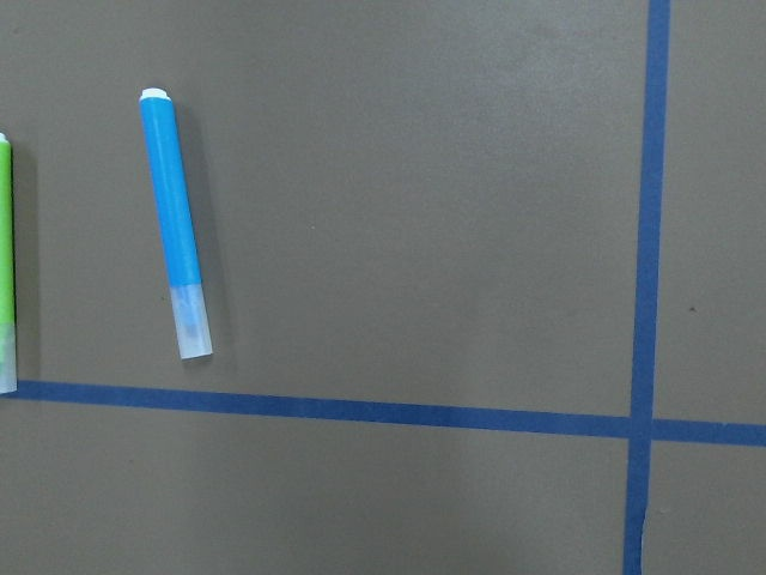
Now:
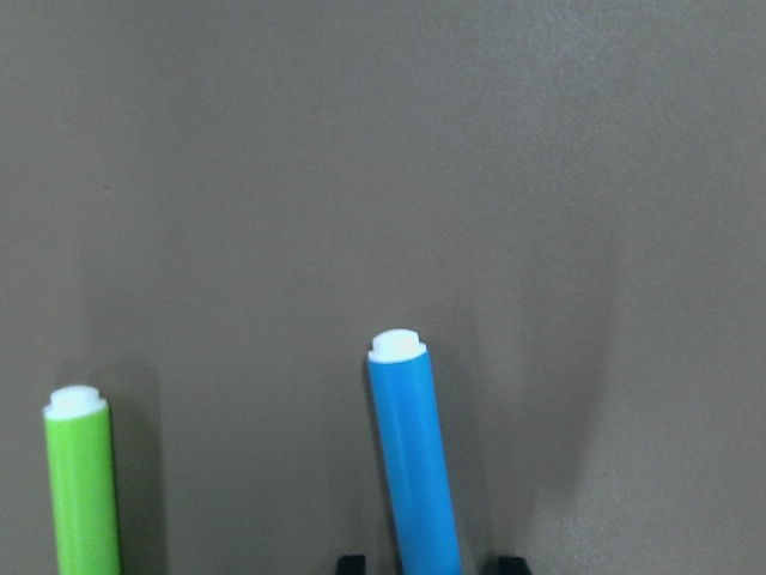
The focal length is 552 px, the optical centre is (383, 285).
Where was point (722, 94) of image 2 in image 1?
out of view
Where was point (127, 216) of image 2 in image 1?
[26, 46]
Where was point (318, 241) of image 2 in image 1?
[123, 52]
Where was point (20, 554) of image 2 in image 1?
out of view
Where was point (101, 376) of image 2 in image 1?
[9, 131]
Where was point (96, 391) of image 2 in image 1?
[3, 135]
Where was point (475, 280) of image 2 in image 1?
[203, 68]
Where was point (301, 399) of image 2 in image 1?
[113, 138]
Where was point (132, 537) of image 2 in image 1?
[21, 224]
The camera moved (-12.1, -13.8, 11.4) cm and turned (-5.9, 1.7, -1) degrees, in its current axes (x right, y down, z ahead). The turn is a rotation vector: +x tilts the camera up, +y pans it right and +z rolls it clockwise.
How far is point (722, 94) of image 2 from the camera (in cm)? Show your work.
Match in image 1: out of view, so can't triangulate
Depth ≈ 14.1 cm
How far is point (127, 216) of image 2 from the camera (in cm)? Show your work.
Match in image 1: (26, 46)
Lens distortion: small
Corrected for the turn = (26, 46) rotated by (5.9, -1.7, 1) degrees = (-13, -38)
Shift in y = -38 - 216 = -254 px
Pixels from centre = -38 - 285 = -323 px
Depth = (focal length * move down - pixels from centre * move ahead) / shift = (552 * (-13.8) - (-323) * 11.4) / (-254) = (-7617.6 - (-3682.2)) / (-254) = -3935.4 / (-254) = 15.5 cm
